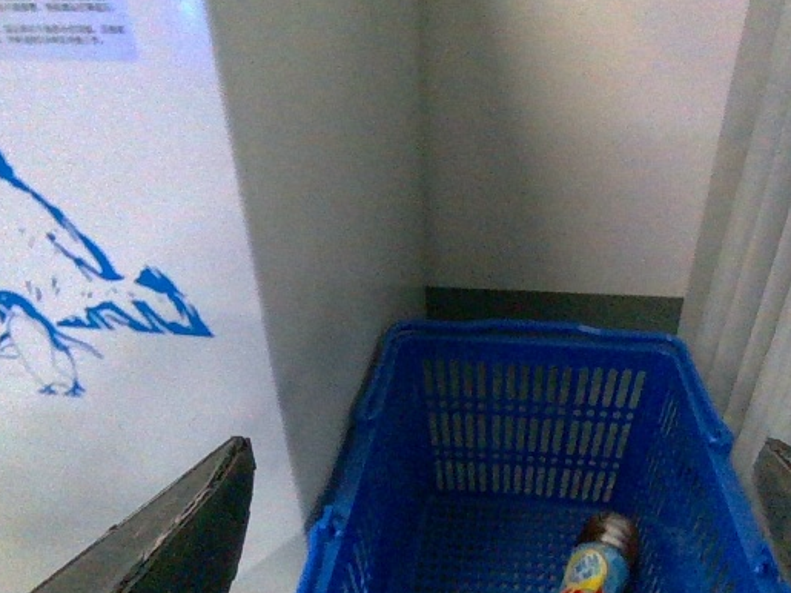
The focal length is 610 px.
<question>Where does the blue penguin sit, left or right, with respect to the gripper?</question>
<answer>left</answer>
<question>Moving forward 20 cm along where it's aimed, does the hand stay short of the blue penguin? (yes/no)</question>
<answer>yes</answer>
